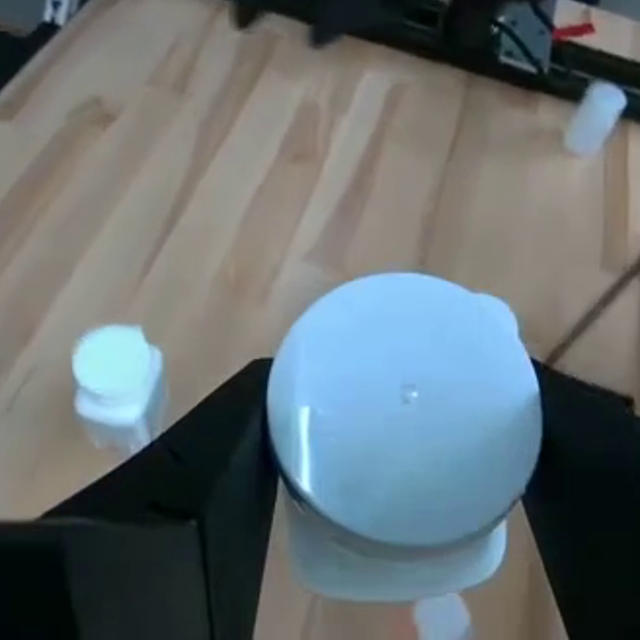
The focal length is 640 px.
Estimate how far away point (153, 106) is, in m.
0.548
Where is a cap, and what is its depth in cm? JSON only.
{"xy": [400, 416], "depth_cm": 9.2}
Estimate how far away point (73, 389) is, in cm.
39.8
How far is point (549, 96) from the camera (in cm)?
63.6
